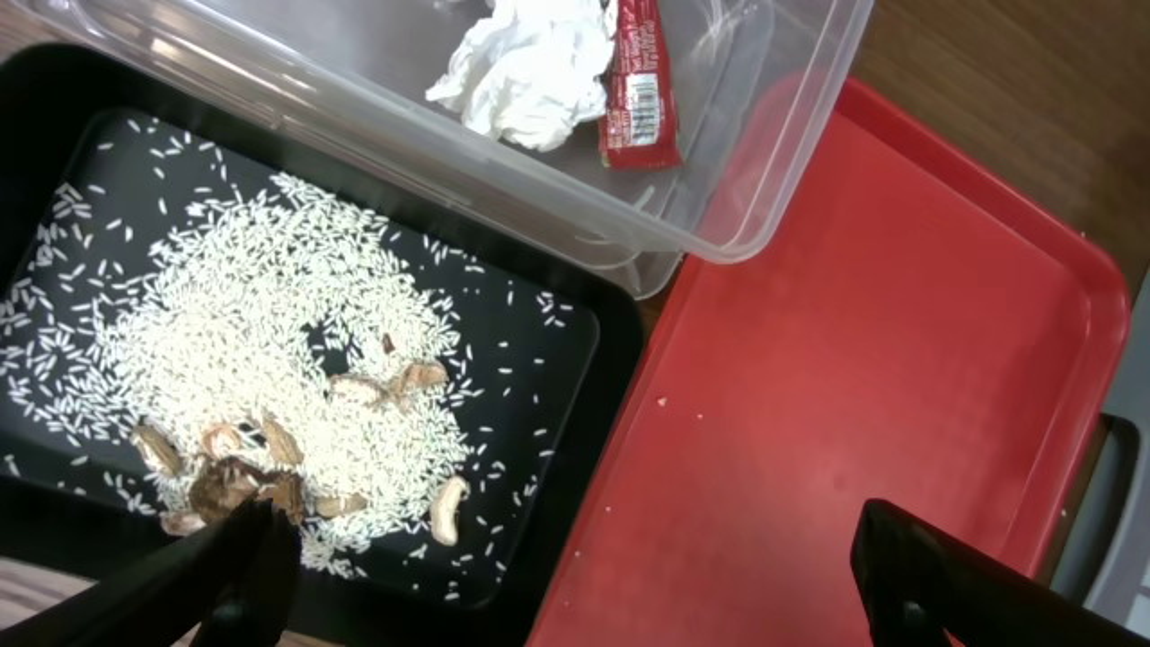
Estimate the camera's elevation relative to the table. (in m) 0.291 metres.
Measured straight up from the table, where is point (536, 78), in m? 0.034 metres.
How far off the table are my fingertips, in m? 0.199 metres.
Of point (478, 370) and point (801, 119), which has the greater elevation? Point (801, 119).
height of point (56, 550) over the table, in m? 0.018 metres.
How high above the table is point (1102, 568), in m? 0.031 metres.
